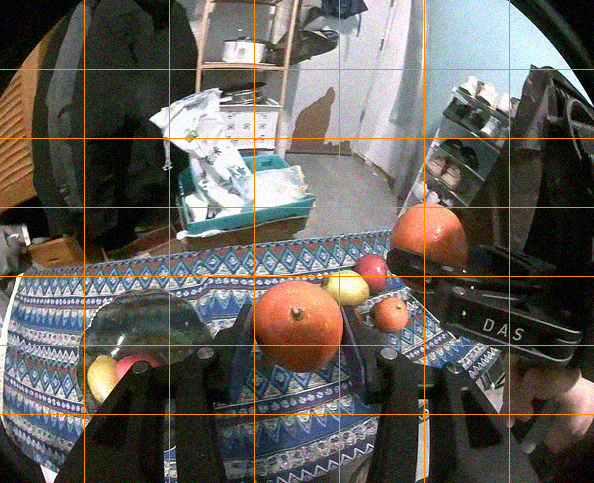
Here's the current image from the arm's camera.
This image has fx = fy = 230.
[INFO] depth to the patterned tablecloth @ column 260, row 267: 404 mm
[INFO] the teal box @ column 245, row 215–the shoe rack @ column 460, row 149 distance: 1116 mm
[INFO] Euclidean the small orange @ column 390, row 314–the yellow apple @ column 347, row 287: 90 mm
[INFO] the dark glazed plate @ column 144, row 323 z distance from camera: 284 mm
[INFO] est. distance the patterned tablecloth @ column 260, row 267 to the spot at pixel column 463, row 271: 344 mm
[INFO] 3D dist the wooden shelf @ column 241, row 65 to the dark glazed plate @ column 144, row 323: 745 mm
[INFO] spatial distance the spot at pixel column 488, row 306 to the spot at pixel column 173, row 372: 126 mm
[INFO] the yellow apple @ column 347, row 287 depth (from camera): 360 mm
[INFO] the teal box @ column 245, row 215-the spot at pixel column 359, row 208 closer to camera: the teal box @ column 245, row 215
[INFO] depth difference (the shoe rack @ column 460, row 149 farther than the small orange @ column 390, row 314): 512 mm
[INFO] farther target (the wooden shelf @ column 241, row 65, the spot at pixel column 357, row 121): the spot at pixel column 357, row 121
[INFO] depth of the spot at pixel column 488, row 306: 67 mm
